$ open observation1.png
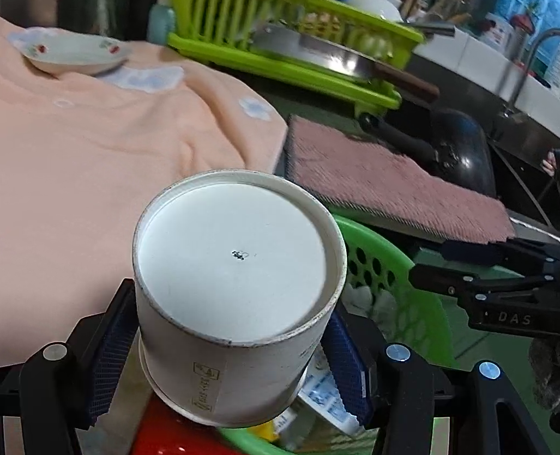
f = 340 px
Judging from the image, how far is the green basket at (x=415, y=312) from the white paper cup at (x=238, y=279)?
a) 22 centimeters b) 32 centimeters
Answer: b
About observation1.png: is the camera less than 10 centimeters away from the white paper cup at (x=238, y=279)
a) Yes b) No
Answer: a
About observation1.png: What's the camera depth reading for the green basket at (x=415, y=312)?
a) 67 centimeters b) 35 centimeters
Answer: b
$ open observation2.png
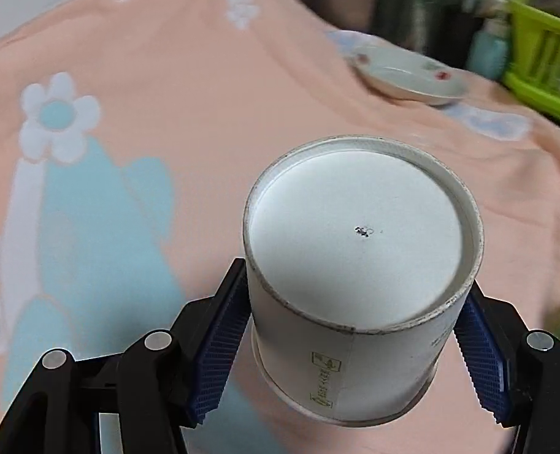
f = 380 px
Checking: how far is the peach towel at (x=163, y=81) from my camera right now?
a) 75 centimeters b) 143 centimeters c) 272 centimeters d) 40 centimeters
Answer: d
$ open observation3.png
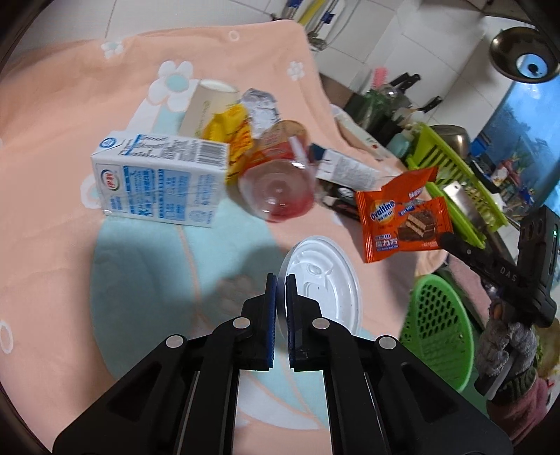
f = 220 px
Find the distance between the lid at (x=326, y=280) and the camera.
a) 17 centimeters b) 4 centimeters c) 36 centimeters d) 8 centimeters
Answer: a
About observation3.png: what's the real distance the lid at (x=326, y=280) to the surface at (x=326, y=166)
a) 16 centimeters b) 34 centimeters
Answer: a
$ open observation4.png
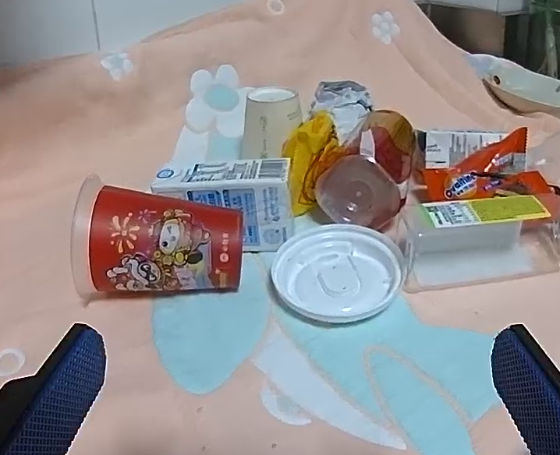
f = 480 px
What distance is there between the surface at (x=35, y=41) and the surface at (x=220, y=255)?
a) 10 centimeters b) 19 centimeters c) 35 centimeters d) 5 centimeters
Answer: c
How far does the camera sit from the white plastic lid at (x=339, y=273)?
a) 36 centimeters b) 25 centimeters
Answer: a
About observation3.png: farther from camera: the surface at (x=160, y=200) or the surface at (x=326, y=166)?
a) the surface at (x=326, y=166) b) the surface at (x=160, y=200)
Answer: a
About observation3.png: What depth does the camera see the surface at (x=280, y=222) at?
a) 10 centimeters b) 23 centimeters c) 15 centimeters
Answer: b
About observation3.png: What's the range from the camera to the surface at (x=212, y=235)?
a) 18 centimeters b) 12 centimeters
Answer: a
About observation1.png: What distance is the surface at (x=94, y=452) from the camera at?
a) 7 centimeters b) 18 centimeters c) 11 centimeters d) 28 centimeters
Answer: b
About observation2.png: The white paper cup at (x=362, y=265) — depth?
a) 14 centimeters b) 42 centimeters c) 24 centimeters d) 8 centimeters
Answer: d
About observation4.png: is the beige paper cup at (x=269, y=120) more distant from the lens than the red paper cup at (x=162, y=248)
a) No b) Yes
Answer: b
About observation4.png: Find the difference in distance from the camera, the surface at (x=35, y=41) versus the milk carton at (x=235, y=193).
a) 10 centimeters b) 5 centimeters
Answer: a
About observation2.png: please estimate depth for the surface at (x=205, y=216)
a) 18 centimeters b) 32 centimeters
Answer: b
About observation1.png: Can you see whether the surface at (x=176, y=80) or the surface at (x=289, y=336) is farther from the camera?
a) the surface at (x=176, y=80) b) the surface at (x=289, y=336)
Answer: a
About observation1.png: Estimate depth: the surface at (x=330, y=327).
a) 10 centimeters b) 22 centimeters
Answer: a
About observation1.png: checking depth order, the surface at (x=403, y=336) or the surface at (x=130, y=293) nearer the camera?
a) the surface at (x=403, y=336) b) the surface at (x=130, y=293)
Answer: b
